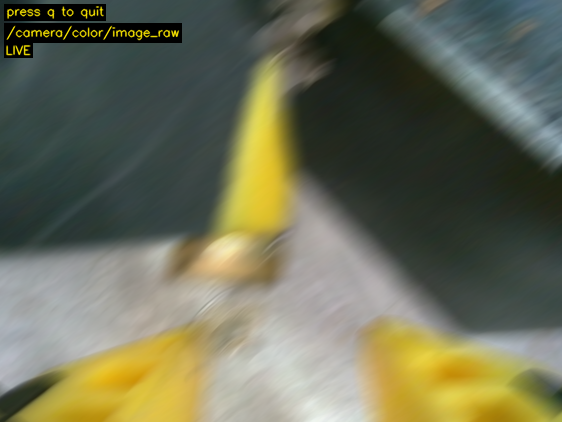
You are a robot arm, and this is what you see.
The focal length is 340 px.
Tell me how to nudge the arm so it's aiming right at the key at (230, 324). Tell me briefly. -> Just 0.6 inches to the left and 0.3 inches up.
